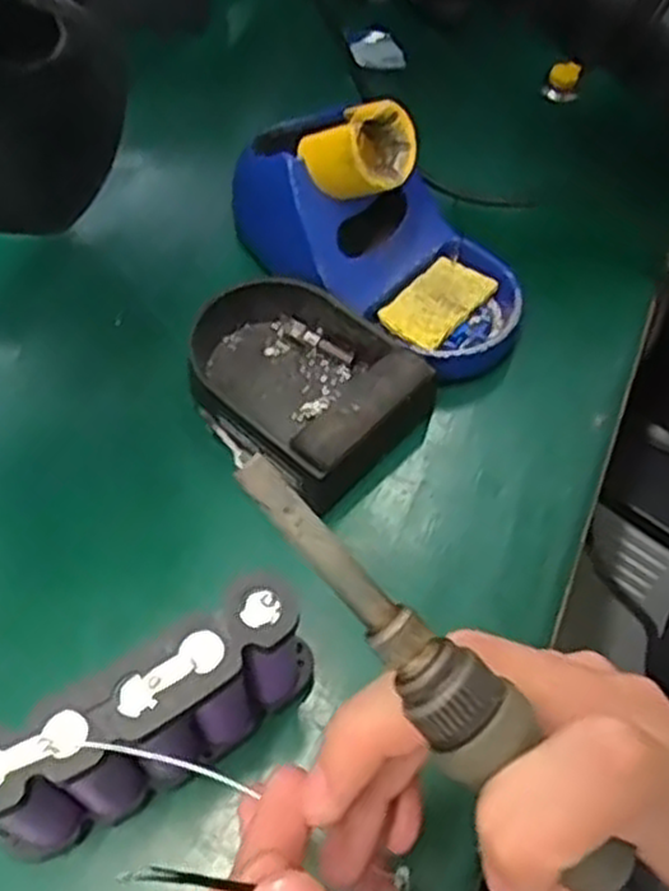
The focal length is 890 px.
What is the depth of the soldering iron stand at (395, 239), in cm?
40.1
